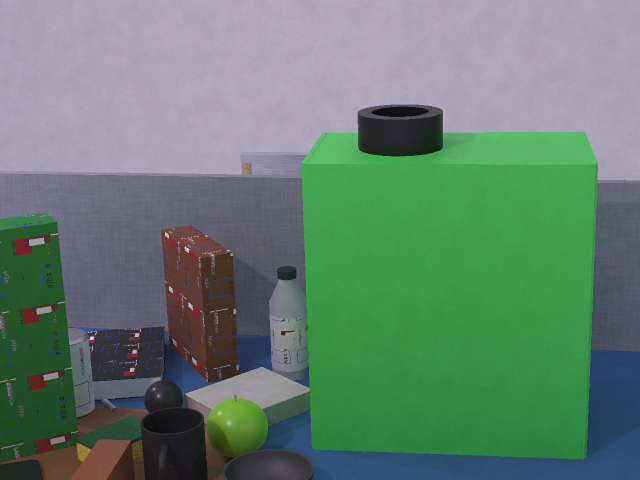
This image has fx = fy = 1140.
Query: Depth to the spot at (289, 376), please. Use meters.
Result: 1.79
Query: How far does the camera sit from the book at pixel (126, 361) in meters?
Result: 1.80
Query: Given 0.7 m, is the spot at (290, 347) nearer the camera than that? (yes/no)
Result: no
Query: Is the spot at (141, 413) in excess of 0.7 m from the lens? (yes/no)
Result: yes
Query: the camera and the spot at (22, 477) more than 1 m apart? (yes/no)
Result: yes
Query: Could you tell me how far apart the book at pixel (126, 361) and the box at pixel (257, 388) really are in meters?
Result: 0.24
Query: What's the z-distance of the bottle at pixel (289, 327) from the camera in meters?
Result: 1.76
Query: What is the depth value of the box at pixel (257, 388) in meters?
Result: 1.69
